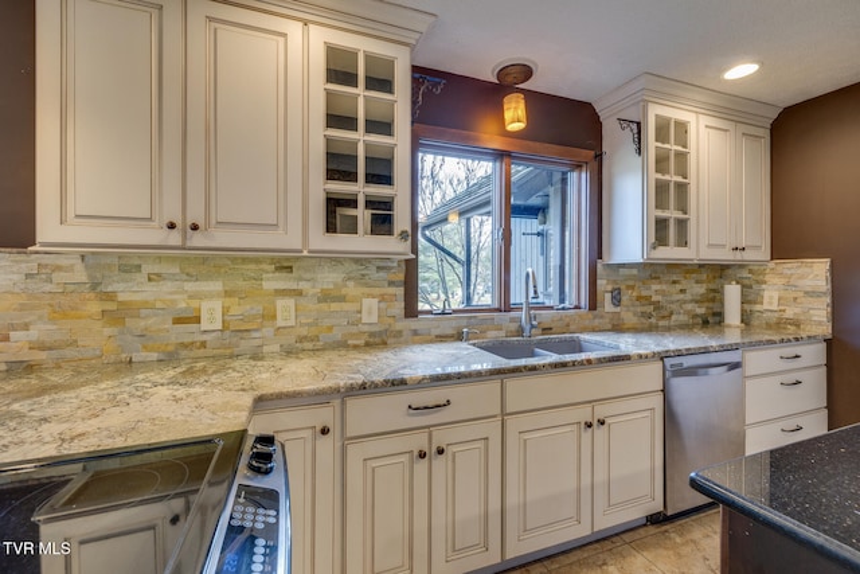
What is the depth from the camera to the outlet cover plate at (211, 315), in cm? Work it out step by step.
Edges: (211, 300), (211, 331)
Physical size across the view ≈ 13.0 cm
Size in pixels = 331 - 300 = 31 px
Focal length ≈ 400 px
Distance = focal length · physical size / size in pixels = 400 · 13.0 / 31 = 167.7 cm
